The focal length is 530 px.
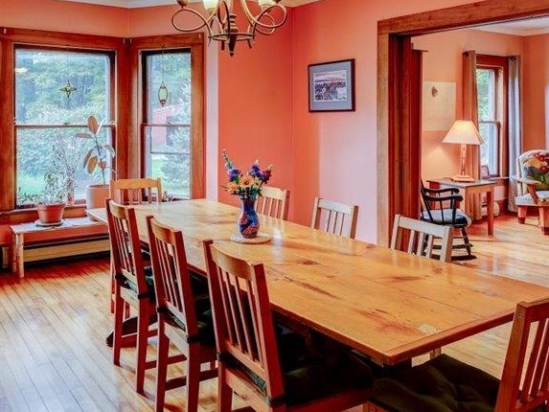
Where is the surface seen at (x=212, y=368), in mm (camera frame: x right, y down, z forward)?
(-352, 832, 2951)

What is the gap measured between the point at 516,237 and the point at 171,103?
13.9 ft

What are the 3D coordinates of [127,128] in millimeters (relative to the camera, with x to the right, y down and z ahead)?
(-1519, -802, 5213)

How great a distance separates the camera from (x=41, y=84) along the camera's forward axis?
4.73 meters

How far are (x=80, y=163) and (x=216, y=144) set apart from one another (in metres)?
1.42

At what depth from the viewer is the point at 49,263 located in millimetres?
4824

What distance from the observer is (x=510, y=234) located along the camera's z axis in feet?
22.0

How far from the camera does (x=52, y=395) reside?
2.68 metres

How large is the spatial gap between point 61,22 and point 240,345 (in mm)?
3971

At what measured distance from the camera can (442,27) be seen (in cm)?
401

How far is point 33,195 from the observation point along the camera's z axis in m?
4.90

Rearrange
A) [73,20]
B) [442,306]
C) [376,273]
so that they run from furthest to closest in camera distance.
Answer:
[73,20], [376,273], [442,306]

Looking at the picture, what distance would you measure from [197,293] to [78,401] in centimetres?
76

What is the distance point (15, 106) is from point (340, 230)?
3.27 metres

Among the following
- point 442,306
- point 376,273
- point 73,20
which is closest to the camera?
point 442,306

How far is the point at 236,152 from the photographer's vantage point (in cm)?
503

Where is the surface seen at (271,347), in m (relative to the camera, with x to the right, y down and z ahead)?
(-0.02, 0.44, 1.82)

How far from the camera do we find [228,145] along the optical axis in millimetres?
4975

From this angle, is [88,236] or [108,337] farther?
[88,236]

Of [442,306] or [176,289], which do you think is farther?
[176,289]

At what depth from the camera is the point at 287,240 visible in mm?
2839

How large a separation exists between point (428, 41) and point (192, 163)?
11.0ft

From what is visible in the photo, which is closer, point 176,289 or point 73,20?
point 176,289
